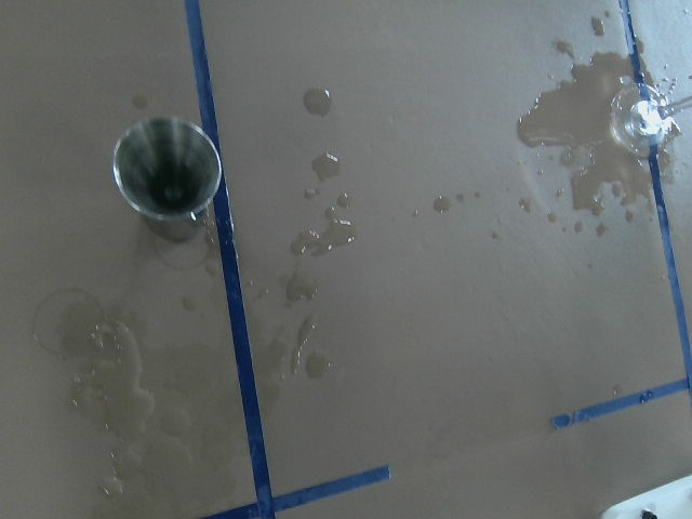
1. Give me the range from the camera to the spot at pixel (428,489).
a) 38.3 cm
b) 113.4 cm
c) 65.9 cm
a) 38.3 cm
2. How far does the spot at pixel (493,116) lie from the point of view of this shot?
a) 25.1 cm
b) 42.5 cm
b) 42.5 cm
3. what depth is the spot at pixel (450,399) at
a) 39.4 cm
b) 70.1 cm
a) 39.4 cm
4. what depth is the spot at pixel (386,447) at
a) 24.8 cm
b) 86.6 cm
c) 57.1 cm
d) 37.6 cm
d) 37.6 cm
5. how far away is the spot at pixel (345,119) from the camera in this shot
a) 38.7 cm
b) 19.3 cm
a) 38.7 cm
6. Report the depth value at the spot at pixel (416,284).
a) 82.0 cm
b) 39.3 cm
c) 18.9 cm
b) 39.3 cm
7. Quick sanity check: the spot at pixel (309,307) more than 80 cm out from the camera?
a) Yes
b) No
b) No
